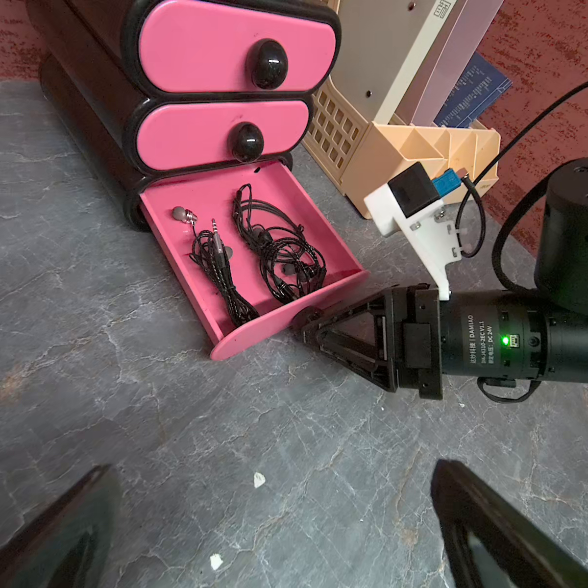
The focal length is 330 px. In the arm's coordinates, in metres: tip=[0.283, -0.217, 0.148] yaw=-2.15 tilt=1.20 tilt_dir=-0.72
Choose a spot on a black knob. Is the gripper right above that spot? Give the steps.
Black knob: pixel (269, 58)
Where the gripper would land: (198, 537)
Gap right in the picture ≈ -0.015 m, after correcting for the viewing angle (in raw pixels, the point is right of the landing spot)
Gap up in the picture ≈ 0.244 m
Picture right, in the arm's axes = (cos(yaw), sin(yaw)) = (cos(-2.15), sin(-2.15)) = (-0.547, -0.837)
Picture up, in the arm's axes = (-sin(yaw), cos(yaw)) = (0.837, -0.547)
Move = gap right · picture right + gap up · picture up = -0.015 · (-0.547, -0.837) + 0.244 · (0.837, -0.547) = (0.212, -0.121) m
Goal = tip + move = (0.283, -0.217) + (0.212, -0.121) = (0.495, -0.338) m
Distance to move = √(0.212² + (-0.121)²) = 0.244 m
Lined up (within 0.02 m)? 0.244 ≥ 0.02, so no
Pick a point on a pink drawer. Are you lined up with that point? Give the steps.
Pink drawer: pixel (204, 192)
Where the gripper would land: (198, 537)
Gap right in the picture ≈ -0.040 m
Gap up in the picture ≈ 0.279 m
Picture right, in the arm's axes = (cos(yaw), sin(yaw)) = (cos(-2.15), sin(-2.15)) = (-0.547, -0.837)
Picture up, in the arm's axes = (-sin(yaw), cos(yaw)) = (0.837, -0.547)
Move = gap right · picture right + gap up · picture up = -0.040 · (-0.547, -0.837) + 0.279 · (0.837, -0.547) = (0.255, -0.119) m
Goal = tip + move = (0.283, -0.217) + (0.255, -0.119) = (0.538, -0.336) m
Distance to move = √(0.255² + (-0.119)²) = 0.281 m
Lined up (within 0.02 m)? 0.281 ≥ 0.02, so no
